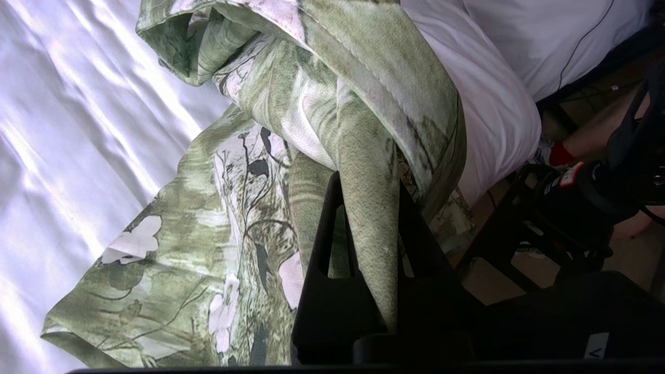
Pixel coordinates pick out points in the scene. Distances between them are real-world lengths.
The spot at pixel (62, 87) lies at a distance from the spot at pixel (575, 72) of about 49.4 inches.
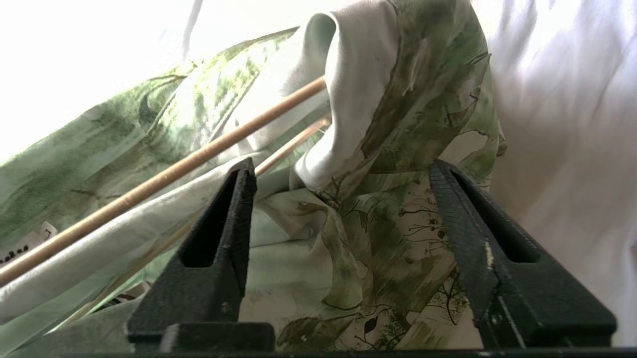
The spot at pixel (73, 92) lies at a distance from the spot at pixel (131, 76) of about 4.1 inches.
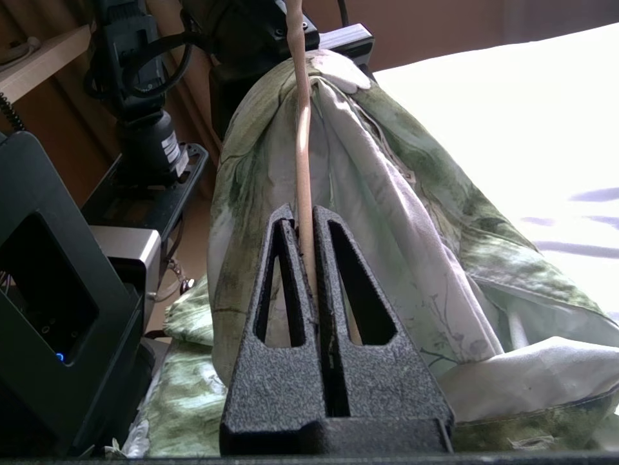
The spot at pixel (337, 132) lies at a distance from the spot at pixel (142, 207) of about 20.4 inches.
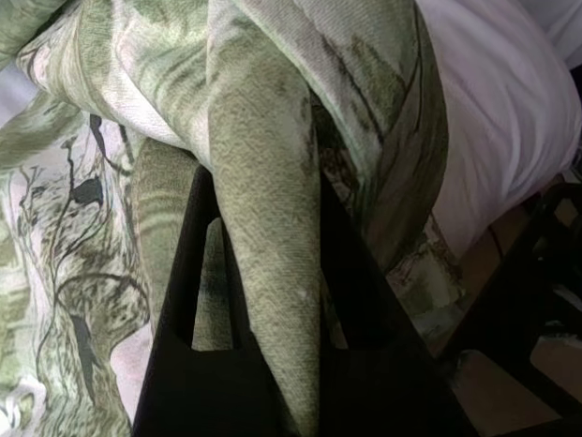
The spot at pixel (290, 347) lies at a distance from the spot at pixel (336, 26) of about 1.8 inches.
